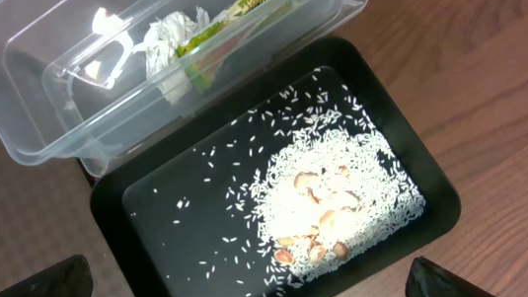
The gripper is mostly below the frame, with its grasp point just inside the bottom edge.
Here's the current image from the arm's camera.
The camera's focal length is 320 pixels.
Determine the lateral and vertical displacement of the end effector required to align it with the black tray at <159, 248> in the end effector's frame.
left by 3.3 inches; down by 5.1 inches
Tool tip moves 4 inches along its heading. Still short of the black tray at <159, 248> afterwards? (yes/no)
yes
